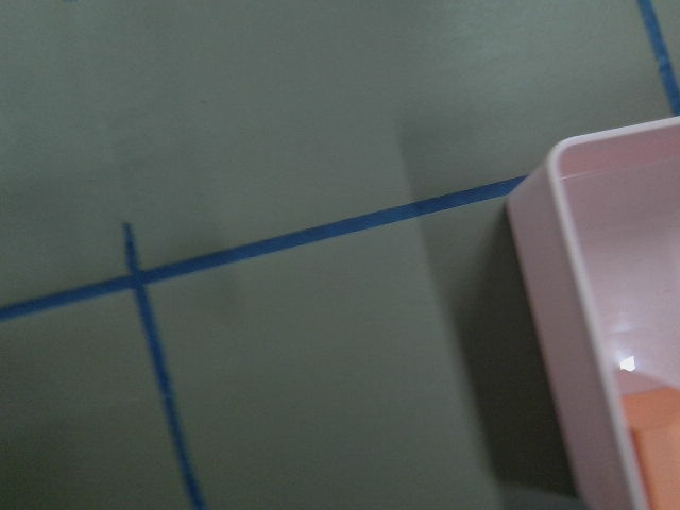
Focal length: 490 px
[request] At what distance from the camera does point (x=577, y=112) appear? Use centimeters. Round it. Leave out the unit.
[reply] 35
[request] Tell me the distance from the viewpoint to point (x=101, y=305). Use centimeters. Round it. Leave out the unit.
[reply] 35
[request] From the camera, how far is point (x=461, y=56)? Use centimeters. Round it. Leave out the unit.
[reply] 35
[request] How far away from the viewer does point (x=213, y=215) sit? Use centimeters. Round it. Leave out the unit.
[reply] 35
[request] I need to know if point (x=442, y=404) is closer than 20 centimeters to the camera. Reply YES or NO.
[reply] NO
[request] What's the distance to point (x=625, y=189) from the camera position? Use centimeters. Round it. Leave out the unit.
[reply] 35
[request] Find the distance between point (x=577, y=112) and point (x=213, y=215). Use centimeters. Round it. Leave out the unit.
[reply] 27
[request] Can you measure point (x=122, y=472) to point (x=442, y=404)? Use centimeters. Round it. Leave out the unit.
[reply] 23
